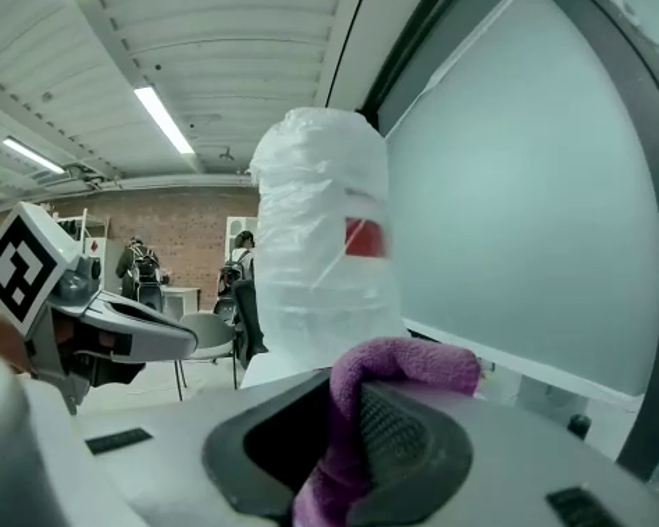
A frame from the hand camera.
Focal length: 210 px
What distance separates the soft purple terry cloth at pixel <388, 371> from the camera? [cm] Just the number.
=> 8.7
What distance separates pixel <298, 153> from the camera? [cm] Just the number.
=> 28.7
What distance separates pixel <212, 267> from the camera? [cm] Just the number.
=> 323.3
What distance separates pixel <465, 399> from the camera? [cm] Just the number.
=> 6.1
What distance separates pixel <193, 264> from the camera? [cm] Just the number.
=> 318.0
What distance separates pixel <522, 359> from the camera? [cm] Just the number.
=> 41.8
